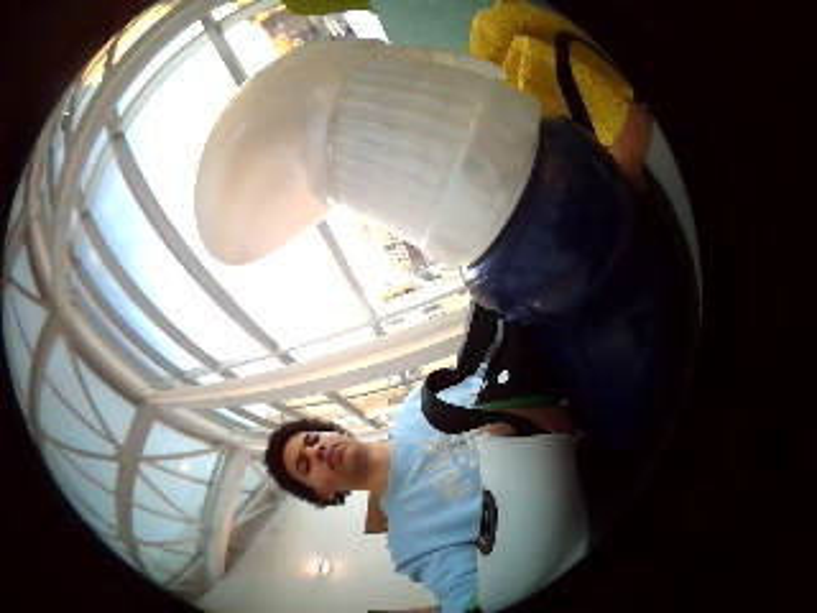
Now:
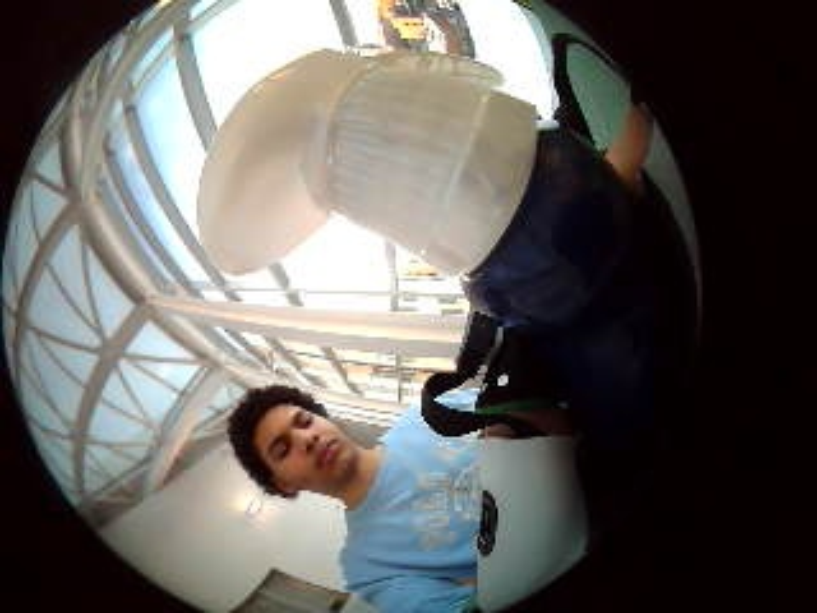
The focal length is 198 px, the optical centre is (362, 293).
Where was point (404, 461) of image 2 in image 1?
[409, 438]
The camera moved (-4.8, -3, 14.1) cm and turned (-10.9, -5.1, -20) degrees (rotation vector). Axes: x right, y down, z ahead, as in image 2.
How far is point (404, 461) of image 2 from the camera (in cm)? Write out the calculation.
In image 1: (409, 438)
Lens distortion: too large to triangulate
Depth by eye ≈ 27.4 cm
